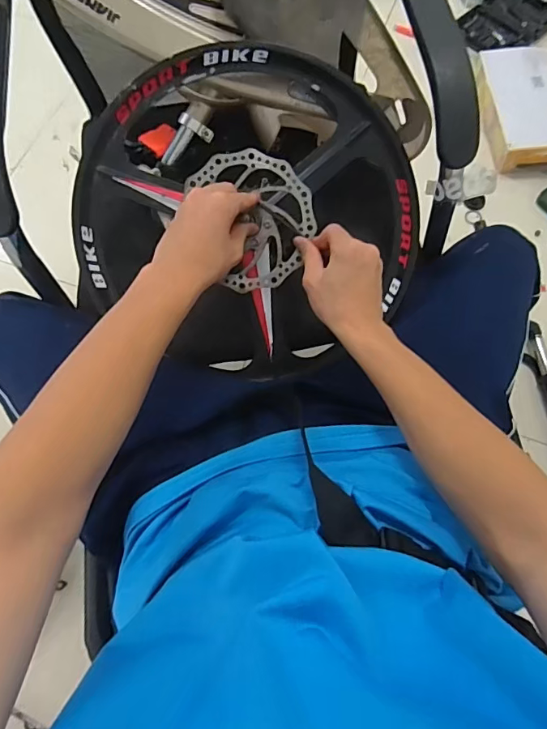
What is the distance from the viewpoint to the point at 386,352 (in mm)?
424

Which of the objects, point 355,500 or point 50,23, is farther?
point 50,23

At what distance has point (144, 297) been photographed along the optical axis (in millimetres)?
381

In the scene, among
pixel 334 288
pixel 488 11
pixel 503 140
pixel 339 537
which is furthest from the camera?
pixel 488 11

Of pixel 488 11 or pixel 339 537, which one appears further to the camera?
pixel 488 11

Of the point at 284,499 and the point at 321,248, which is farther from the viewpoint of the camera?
the point at 321,248

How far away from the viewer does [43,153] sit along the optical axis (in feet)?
4.28

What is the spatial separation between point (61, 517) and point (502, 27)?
167.2cm

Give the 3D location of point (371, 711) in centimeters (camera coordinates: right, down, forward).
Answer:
(4.6, 16.3, 22.8)

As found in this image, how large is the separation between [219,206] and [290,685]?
358mm

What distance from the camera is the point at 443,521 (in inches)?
15.43

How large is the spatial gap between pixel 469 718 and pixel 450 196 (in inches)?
18.84

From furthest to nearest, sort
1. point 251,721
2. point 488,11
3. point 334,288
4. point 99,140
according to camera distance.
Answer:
point 488,11 → point 99,140 → point 334,288 → point 251,721

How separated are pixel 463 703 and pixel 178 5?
0.72 m

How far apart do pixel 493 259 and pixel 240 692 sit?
555mm

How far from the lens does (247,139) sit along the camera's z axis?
0.73 meters

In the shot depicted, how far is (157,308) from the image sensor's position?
1.236 ft

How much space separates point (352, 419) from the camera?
1.602 ft

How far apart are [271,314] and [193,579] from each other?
1.092ft

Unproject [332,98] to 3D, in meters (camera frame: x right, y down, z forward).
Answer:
(0.071, -0.318, 0.543)

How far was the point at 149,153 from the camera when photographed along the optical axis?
0.67 m

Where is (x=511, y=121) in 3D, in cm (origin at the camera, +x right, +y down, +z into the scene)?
(62.4, -63.5, 117.6)

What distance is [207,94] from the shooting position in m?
0.60
